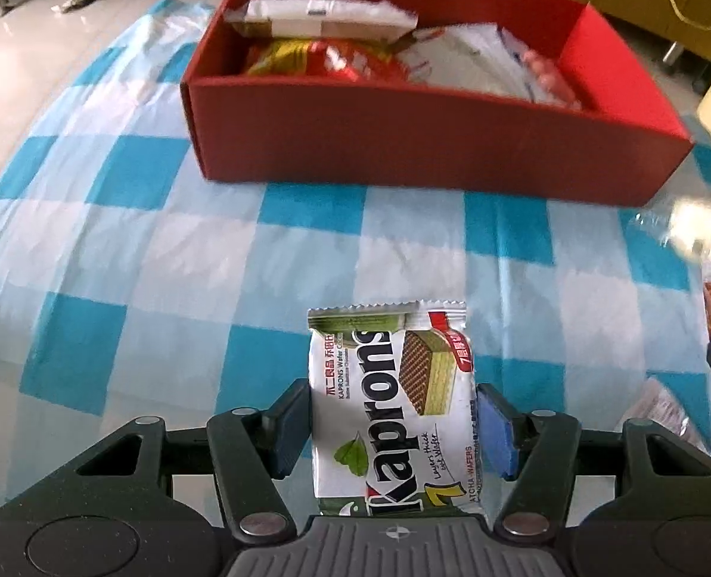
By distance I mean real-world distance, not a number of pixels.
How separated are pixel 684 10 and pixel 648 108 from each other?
71.4cm

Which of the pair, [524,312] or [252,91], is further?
[524,312]

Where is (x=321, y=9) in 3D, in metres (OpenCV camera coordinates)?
(-0.020, -0.140, 0.192)

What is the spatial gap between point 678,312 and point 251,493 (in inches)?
10.18

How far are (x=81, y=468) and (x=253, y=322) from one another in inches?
4.97

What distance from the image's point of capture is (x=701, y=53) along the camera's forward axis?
63.4cm

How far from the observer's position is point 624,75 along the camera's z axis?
24.4 cm

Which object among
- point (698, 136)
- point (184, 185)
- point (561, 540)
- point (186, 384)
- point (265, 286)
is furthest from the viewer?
point (698, 136)

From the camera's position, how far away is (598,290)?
0.22 meters

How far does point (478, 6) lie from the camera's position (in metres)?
0.29

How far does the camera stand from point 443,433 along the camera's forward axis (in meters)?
0.13

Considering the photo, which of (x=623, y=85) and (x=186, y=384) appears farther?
(x=623, y=85)

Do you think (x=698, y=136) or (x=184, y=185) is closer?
(x=184, y=185)

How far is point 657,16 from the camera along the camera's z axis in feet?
2.00

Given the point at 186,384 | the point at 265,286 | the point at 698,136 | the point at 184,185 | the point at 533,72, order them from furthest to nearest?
the point at 698,136 > the point at 533,72 > the point at 184,185 > the point at 265,286 > the point at 186,384

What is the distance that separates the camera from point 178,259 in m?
0.20

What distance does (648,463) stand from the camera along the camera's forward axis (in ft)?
0.22

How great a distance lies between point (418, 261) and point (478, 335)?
0.05 m

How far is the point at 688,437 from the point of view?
0.18m

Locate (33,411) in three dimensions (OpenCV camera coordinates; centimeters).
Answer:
(-15.5, 5.8, 16.5)

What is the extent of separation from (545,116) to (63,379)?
0.26 metres

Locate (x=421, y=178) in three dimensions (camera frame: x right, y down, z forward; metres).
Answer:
(0.034, -0.058, 0.228)
